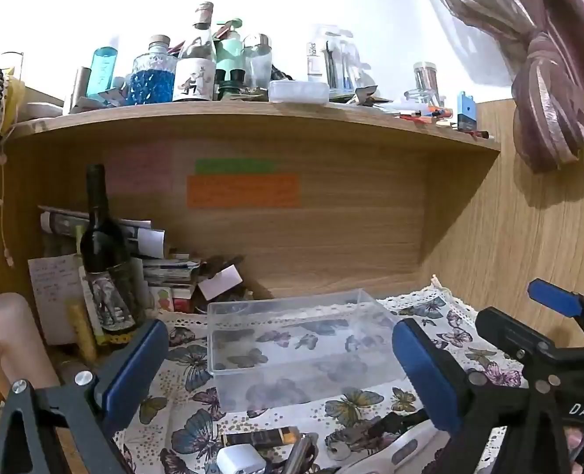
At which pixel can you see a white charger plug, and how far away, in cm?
(242, 463), 16.6 cm

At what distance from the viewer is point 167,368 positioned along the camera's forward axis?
0.314 meters

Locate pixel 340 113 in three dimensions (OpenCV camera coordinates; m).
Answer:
(0.056, -0.141, 0.281)

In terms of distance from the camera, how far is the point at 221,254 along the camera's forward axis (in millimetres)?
504

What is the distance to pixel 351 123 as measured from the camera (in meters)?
0.294

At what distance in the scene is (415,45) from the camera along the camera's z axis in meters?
0.504

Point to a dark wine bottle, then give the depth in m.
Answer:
[105,254], 0.278 m

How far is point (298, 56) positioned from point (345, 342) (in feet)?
1.799

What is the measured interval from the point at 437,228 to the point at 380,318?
11.37 inches

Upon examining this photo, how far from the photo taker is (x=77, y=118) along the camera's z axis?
0.209 metres

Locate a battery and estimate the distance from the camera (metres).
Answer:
[262,436], 0.223 metres

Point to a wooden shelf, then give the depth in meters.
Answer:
(262, 114), 0.266 meters

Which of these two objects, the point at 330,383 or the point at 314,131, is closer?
the point at 330,383

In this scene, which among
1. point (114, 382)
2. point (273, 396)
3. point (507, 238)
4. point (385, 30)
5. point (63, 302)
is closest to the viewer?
point (114, 382)

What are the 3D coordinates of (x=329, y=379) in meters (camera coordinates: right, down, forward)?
(0.045, 0.167, 0.282)

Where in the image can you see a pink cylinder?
(13,342)

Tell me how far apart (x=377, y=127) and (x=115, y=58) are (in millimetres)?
410

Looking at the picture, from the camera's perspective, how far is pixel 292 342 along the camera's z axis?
412mm

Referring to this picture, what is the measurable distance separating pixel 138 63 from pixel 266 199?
330mm

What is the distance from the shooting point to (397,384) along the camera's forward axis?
0.309 metres

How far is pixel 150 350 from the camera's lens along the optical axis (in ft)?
0.272

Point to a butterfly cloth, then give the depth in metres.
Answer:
[188, 403], 0.261 metres

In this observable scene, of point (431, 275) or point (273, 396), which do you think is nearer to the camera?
point (273, 396)
